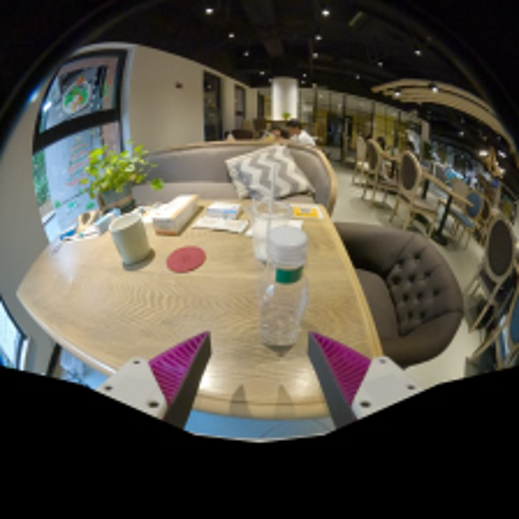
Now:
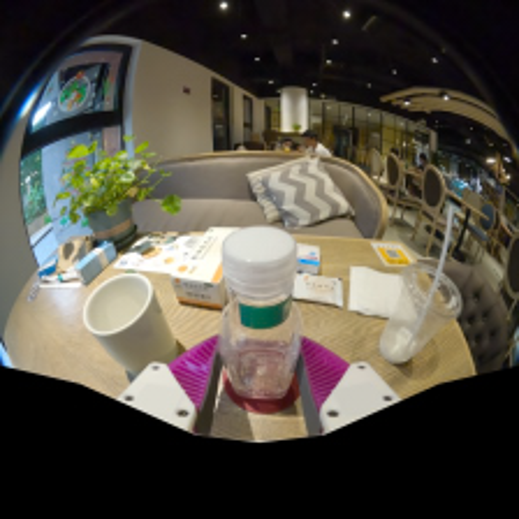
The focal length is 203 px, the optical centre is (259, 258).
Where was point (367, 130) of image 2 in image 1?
[360, 119]
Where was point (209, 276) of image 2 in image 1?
[169, 216]
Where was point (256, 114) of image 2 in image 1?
[248, 103]
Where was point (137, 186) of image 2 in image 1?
[136, 173]
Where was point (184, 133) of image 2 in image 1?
[176, 124]
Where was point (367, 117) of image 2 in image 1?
[358, 106]
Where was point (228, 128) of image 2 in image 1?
[220, 117]
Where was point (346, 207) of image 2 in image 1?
[306, 185]
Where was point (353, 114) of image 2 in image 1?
[344, 103]
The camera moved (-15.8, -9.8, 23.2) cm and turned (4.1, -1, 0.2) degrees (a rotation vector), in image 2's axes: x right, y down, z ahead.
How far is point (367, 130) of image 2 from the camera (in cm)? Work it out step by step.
Match in image 1: (360, 119)
Lens distortion: too large to triangulate
Estimated depth ≈ 438.2 cm
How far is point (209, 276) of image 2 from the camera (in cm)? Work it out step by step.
Match in image 1: (169, 216)
Lens distortion: too large to triangulate
Estimated depth ≈ 26.0 cm
